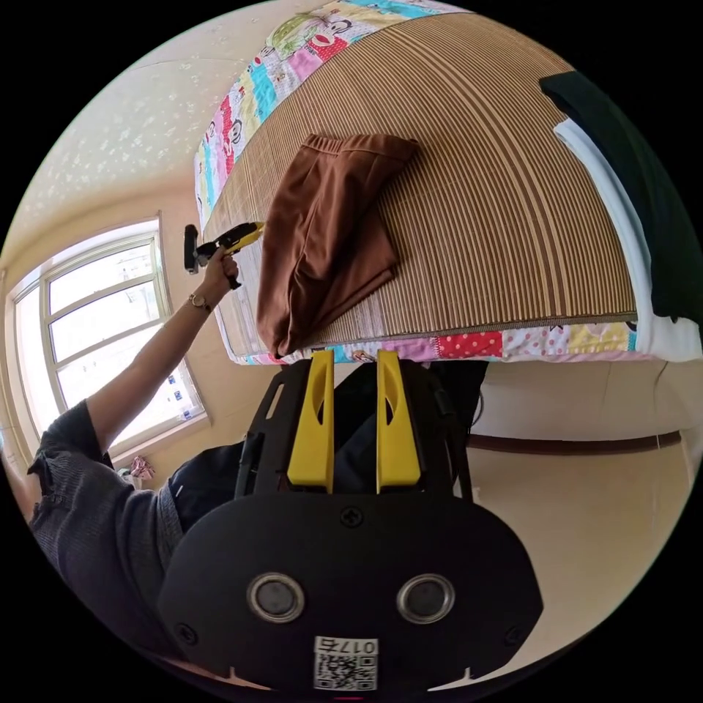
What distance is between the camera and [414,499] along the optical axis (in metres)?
0.048

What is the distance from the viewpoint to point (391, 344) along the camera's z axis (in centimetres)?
42.1

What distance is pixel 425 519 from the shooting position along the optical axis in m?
0.043

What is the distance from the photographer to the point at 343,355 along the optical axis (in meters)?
0.541

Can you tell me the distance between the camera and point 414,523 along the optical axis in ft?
0.139

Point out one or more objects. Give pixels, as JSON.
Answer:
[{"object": "mat", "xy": [497, 184]}]

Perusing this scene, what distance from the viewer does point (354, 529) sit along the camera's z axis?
0.042m

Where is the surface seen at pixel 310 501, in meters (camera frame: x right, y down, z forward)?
(-0.010, 0.039, 0.048)

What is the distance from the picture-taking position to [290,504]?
4.7 cm

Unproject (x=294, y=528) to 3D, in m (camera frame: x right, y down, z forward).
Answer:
(-0.014, 0.044, 0.042)

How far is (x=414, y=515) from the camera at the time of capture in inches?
1.74
